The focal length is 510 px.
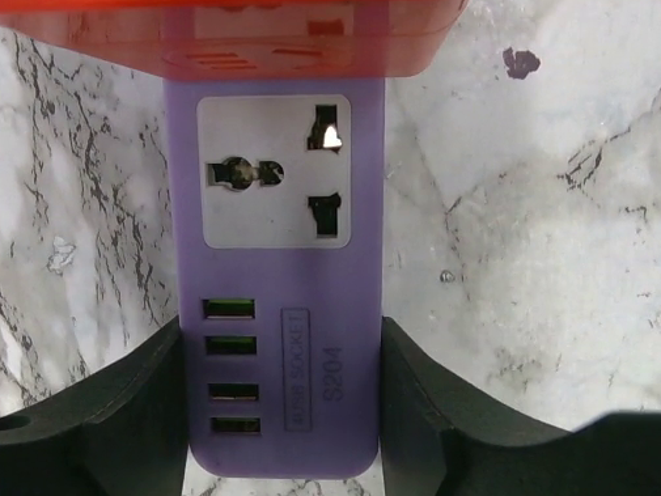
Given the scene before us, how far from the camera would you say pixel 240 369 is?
4.88 inches

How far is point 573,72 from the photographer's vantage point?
5.47 inches

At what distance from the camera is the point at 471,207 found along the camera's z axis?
0.146 metres

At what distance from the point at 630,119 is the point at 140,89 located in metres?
0.134

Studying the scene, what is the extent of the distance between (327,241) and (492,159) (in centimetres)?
5.7

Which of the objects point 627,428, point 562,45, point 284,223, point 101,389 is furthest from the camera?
point 562,45

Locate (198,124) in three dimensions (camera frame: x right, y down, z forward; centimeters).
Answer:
(-2.9, -2.7, 11.3)

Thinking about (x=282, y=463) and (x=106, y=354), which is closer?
(x=282, y=463)

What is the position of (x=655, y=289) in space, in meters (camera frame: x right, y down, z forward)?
(0.094, 0.012, 0.150)

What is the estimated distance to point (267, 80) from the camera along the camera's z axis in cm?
11.1

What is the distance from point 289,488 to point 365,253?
94mm

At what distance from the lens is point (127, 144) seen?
14.4 centimetres

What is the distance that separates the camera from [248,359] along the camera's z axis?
123mm

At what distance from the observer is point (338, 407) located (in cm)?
12.5

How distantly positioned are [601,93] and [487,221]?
4.4 cm

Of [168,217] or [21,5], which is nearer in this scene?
[21,5]

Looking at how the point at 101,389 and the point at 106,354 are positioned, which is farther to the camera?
the point at 106,354

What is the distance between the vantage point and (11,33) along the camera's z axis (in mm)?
139

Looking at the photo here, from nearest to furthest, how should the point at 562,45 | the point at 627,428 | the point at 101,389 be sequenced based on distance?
the point at 627,428, the point at 101,389, the point at 562,45

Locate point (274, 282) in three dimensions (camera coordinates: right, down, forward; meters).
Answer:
(-0.013, 0.008, 0.119)

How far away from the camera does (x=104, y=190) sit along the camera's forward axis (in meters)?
0.147

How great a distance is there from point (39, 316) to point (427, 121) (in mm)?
131

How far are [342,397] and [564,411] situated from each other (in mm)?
78
